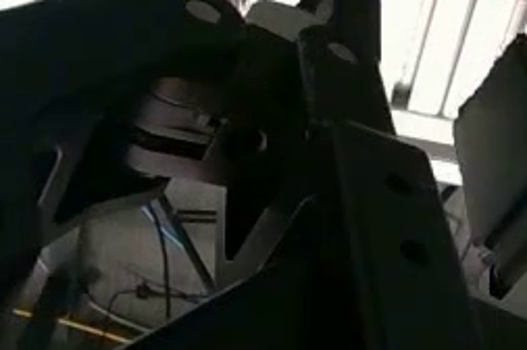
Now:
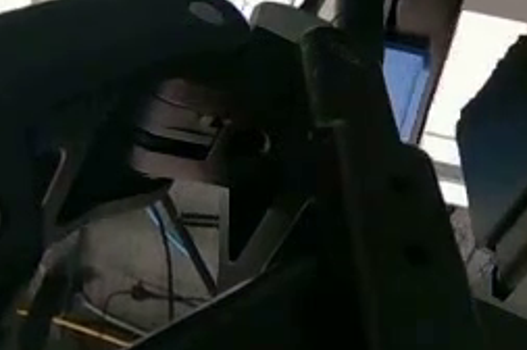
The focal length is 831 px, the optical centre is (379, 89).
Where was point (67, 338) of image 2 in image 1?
[74, 339]
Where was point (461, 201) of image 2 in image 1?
hidden
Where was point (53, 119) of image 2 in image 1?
on the gripper
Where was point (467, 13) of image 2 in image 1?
out of view
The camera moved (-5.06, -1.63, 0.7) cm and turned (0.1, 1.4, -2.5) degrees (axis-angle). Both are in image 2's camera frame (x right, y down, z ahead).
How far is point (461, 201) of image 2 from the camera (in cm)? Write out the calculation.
In image 1: hidden, so can't triangulate
Depth by eye ~ 37.3 cm
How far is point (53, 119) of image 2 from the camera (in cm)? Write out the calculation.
In image 1: it moves with the camera, so can't triangulate
Depth by eye ~ 8.3 cm
